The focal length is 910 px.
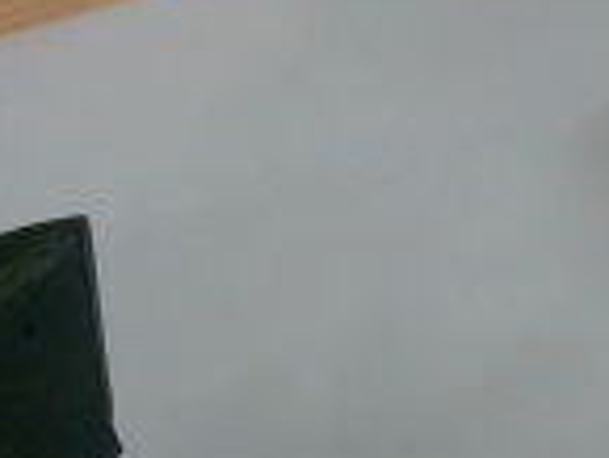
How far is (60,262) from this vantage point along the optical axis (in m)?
0.084

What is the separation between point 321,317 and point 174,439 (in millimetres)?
47

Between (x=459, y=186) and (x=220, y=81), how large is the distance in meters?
0.087

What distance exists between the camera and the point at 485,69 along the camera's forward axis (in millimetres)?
302

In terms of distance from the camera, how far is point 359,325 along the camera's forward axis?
0.236 meters

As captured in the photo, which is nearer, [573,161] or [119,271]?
[119,271]

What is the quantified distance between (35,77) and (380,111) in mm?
108

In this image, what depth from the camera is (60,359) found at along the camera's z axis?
8.4 cm

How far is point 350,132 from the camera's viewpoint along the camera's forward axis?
0.929 ft

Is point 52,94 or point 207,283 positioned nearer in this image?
point 207,283

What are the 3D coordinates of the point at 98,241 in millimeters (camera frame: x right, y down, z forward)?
(-54, 3, 258)

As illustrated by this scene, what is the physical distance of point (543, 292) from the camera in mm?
240

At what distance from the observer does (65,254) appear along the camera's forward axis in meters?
0.084

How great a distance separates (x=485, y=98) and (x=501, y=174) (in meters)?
0.035

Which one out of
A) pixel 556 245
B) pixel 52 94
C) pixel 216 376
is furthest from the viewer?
pixel 52 94

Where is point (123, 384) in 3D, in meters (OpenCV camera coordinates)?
(-0.041, 0.037, 0.228)

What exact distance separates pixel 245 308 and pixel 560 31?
158mm

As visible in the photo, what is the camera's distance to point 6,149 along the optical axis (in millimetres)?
283

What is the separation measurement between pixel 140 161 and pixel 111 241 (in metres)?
0.031

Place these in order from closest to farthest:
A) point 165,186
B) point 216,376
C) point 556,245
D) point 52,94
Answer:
1. point 216,376
2. point 556,245
3. point 165,186
4. point 52,94

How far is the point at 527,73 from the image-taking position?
30.0 cm

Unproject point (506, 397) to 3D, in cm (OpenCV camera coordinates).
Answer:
(5.0, 4.1, 22.0)
